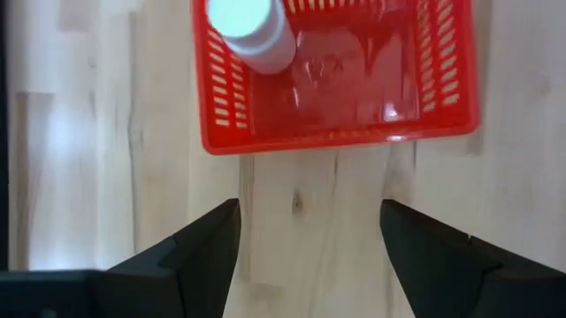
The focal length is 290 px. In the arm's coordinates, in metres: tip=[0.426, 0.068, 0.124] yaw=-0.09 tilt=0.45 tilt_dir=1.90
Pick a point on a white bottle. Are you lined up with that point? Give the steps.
White bottle: pixel (250, 22)
Where the gripper would land: (328, 195)
Error right in the picture ≈ -0.035 m
Error up in the picture ≈ 0.093 m
Picture right, in the arm's axes = (cos(yaw), sin(yaw)) = (cos(-0.09), sin(-0.09)) = (0.996, -0.090)
Picture up, in the arm's axes = (-sin(yaw), cos(yaw)) = (0.090, 0.996)
Move = error right × picture right + error up × picture up = -0.035 × (0.996, -0.090) + 0.093 × (0.090, 0.996) = (-0.026, 0.096) m
New position = tip + move = (0.426, 0.068) + (-0.026, 0.096) = (0.400, 0.164) m
Length of the move = √((-0.026)² + 0.096²) = 0.099 m
Lined up (within 0.02 m)? 0.099 ≥ 0.02, so no
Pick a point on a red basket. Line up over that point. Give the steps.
Red basket: pixel (376, 84)
Where the gripper would land: (328, 195)
Error right in the picture ≈ 0.036 m
Error up in the picture ≈ 0.081 m
Picture right, in the arm's axes = (cos(yaw), sin(yaw)) = (cos(-0.09), sin(-0.09)) = (0.996, -0.090)
Picture up, in the arm's axes = (-sin(yaw), cos(yaw)) = (0.090, 0.996)
Move = error right × picture right + error up × picture up = 0.036 × (0.996, -0.090) + 0.081 × (0.090, 0.996) = (0.043, 0.077) m
New position = tip + move = (0.426, 0.068) + (0.043, 0.077) = (0.469, 0.145) m
Length of the move = √(0.043² + 0.077²) = 0.088 m
Lined up already (within 0.02 m)? 0.088 ≥ 0.02, so no
